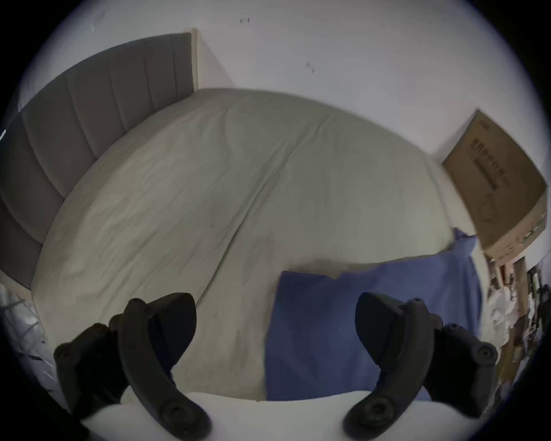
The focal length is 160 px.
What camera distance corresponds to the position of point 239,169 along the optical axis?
0.27 metres

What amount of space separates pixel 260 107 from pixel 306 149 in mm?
289

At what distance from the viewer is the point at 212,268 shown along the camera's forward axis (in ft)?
0.58

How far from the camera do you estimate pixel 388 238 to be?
9.20 inches

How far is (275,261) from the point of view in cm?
19.2

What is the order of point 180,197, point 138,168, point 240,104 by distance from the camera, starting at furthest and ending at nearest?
point 240,104 > point 138,168 > point 180,197

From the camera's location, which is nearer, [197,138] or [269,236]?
[269,236]

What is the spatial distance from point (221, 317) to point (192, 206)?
15.9 centimetres

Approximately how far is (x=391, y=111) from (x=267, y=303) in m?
0.93

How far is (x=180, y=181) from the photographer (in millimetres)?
246

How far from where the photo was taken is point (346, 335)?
147 mm

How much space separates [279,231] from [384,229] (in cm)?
18.5

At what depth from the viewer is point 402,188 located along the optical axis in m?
0.33

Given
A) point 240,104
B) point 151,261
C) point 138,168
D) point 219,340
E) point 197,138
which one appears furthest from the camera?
point 240,104

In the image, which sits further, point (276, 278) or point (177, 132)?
point (177, 132)

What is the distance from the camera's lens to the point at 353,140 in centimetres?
41.8

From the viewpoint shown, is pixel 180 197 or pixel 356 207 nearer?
pixel 180 197

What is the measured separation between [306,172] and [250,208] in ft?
0.43

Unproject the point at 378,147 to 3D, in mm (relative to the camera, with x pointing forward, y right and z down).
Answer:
(437, 343, -247)

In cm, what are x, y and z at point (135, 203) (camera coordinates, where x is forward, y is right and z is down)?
(21.1, -24.0, -3.0)

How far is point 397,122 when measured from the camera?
1.878 ft

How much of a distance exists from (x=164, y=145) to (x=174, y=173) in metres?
0.13

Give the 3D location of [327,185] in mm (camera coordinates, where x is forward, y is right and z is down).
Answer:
(280, 93, -64)
